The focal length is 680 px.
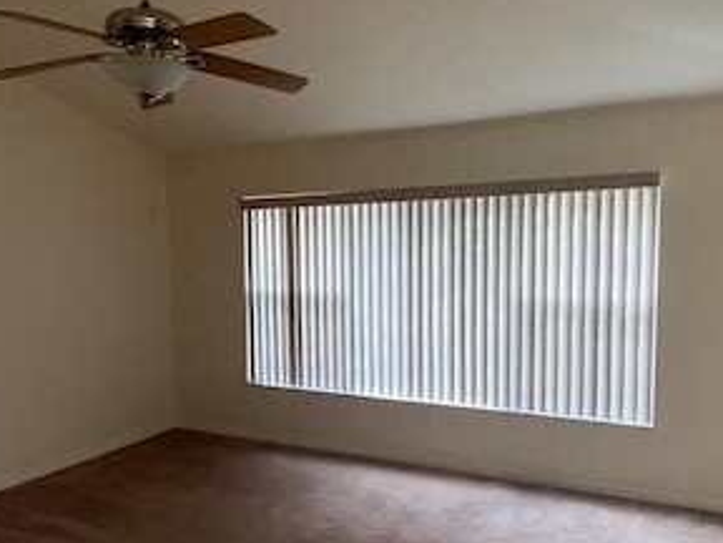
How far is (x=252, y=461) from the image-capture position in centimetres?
495

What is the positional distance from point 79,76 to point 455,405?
335 centimetres

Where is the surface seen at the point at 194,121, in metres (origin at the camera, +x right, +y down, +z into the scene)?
(-1.23, -1.07, 4.91)

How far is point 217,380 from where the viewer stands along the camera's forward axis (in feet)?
18.8

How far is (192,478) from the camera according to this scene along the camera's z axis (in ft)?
14.9

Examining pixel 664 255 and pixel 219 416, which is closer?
pixel 664 255

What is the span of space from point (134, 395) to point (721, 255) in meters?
4.33

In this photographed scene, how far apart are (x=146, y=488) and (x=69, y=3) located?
9.57 feet

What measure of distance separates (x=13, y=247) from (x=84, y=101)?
1167 millimetres

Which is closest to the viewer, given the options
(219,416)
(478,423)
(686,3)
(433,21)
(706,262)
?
(686,3)

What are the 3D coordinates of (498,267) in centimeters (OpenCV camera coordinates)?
(89, -1, 458)

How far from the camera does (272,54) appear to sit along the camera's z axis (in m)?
3.66

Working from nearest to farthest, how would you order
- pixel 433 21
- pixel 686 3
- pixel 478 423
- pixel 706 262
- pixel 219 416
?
pixel 686 3
pixel 433 21
pixel 706 262
pixel 478 423
pixel 219 416

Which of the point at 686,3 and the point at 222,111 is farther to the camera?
the point at 222,111

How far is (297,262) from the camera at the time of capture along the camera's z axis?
17.5 ft

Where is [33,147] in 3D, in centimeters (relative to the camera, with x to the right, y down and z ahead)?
(-226, -84, 458)

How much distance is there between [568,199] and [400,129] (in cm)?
124

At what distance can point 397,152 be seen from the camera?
4.87 meters

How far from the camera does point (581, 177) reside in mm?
4261

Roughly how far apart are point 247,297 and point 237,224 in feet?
1.98

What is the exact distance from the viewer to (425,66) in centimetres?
373

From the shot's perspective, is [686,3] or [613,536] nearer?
[686,3]

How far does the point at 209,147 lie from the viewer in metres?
5.51
